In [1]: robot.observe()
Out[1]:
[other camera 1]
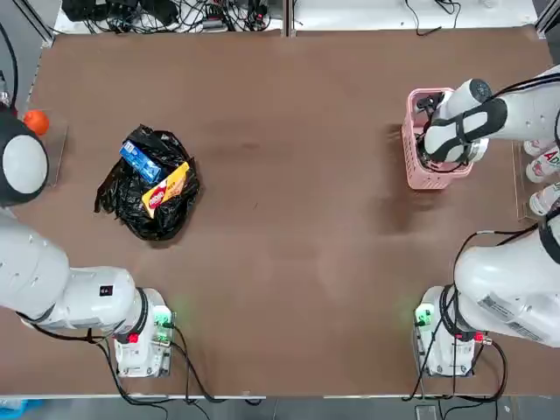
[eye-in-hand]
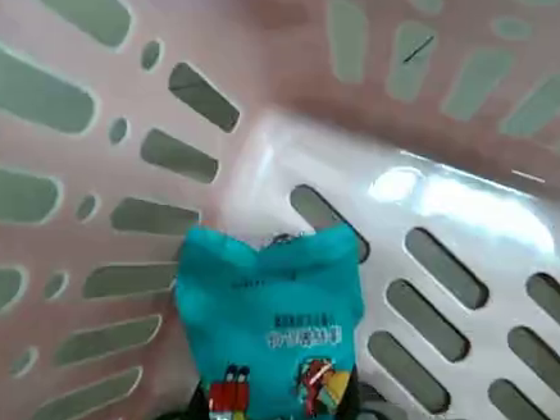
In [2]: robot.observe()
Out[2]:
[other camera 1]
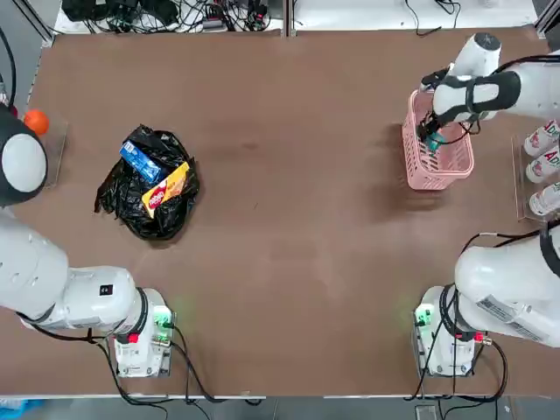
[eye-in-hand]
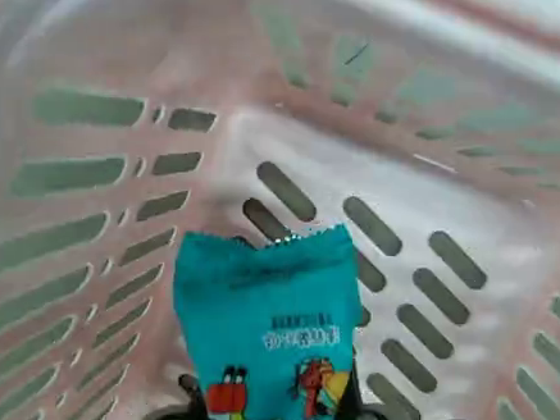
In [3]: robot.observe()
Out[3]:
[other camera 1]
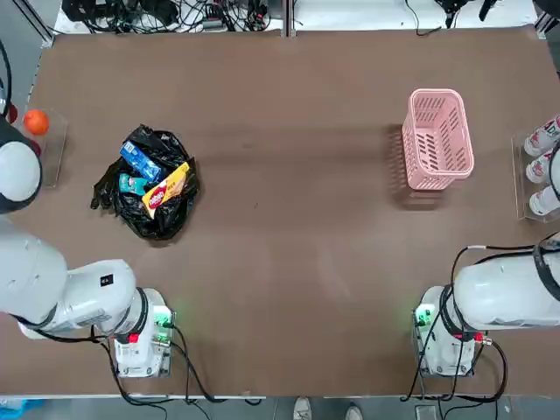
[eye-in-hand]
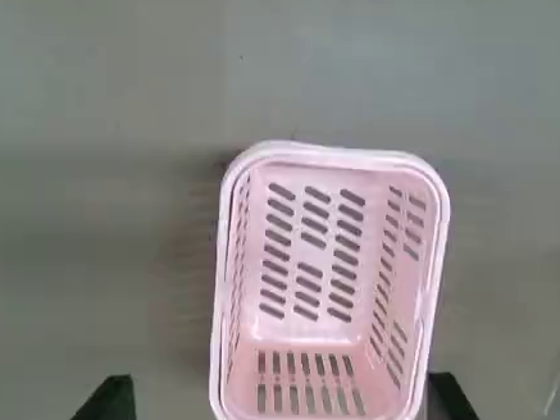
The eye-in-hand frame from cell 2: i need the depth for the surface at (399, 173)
21.3 cm
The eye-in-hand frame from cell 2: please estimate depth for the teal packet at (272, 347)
11.9 cm
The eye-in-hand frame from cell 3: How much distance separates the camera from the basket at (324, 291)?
59.7 cm
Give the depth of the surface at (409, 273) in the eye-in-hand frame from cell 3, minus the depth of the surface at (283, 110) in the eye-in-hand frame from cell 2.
26.7 cm
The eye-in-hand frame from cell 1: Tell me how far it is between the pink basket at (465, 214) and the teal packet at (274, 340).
8.2 cm
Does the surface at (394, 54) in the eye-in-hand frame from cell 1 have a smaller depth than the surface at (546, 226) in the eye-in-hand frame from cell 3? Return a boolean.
True
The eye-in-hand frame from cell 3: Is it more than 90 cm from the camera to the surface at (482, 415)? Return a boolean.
False
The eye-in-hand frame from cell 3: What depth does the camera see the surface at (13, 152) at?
55.3 cm
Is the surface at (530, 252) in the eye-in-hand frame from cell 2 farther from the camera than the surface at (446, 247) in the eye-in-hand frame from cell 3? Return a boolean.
False
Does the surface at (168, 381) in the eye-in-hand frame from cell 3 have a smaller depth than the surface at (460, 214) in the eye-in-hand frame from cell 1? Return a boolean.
False
